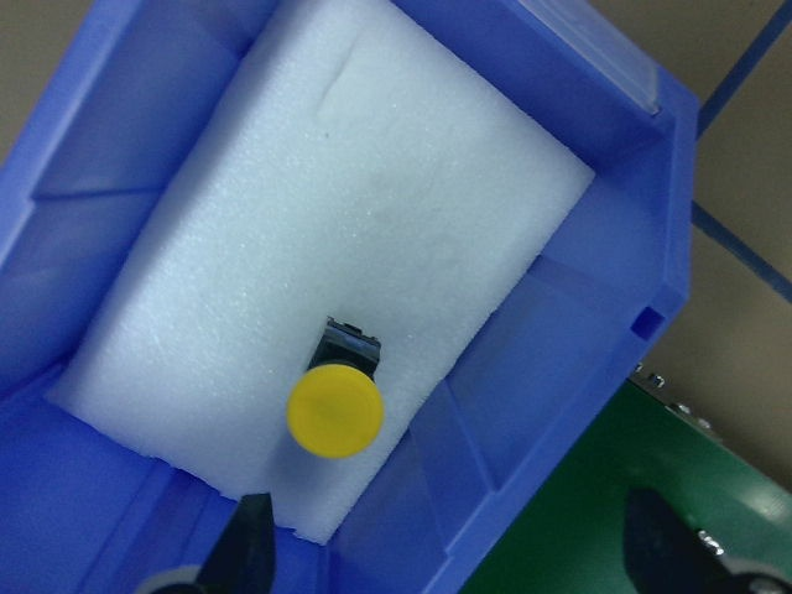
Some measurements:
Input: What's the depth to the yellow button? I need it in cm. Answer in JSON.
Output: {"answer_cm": 22.2}
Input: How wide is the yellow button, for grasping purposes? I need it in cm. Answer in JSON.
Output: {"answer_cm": 3.7}
